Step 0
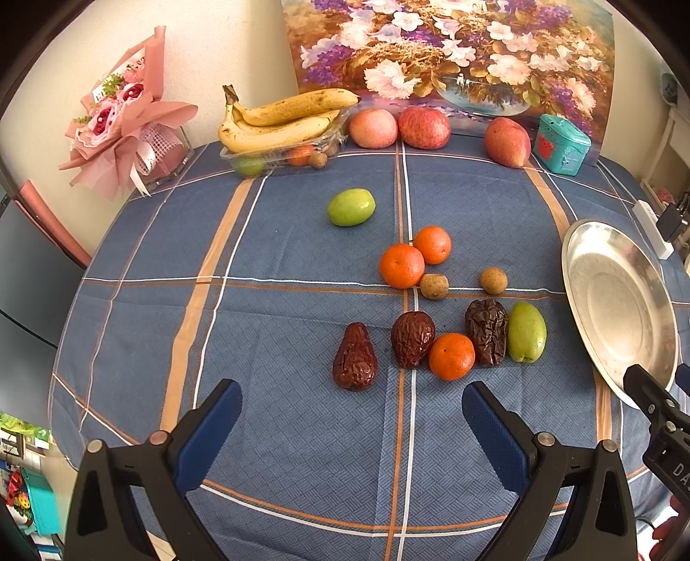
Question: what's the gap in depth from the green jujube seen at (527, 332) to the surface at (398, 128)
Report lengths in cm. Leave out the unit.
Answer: 16.2

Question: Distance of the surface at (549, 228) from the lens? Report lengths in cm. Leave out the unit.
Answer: 24.7

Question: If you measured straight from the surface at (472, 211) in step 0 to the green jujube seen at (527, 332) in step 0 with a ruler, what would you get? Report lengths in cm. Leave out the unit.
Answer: 16.2

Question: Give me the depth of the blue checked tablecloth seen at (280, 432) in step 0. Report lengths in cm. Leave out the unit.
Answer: 19.5

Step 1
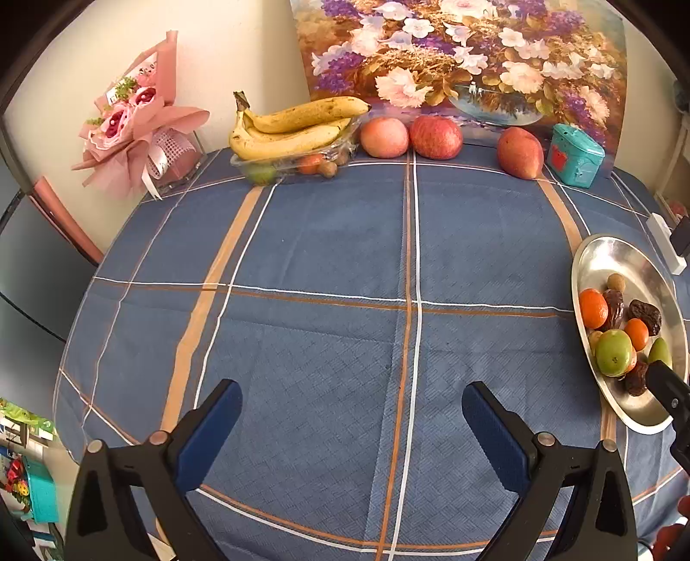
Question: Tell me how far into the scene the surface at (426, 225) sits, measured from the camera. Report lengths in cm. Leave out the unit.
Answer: 27.5

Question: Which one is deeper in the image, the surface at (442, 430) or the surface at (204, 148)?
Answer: surface at (204, 148)

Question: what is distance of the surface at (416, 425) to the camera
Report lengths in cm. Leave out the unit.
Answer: 18.3

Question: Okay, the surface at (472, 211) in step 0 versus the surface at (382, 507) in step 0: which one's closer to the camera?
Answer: surface at (382, 507) in step 0

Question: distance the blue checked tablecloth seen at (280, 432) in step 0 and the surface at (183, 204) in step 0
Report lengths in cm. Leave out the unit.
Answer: 40.2

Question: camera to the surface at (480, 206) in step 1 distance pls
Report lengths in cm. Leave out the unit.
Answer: 27.6

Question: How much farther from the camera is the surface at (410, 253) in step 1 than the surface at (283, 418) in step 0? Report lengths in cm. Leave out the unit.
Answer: 6.1

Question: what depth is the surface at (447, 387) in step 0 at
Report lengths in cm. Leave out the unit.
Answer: 19.5

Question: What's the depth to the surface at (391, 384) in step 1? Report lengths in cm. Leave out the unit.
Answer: 20.3

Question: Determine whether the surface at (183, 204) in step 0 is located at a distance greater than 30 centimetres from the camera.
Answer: yes

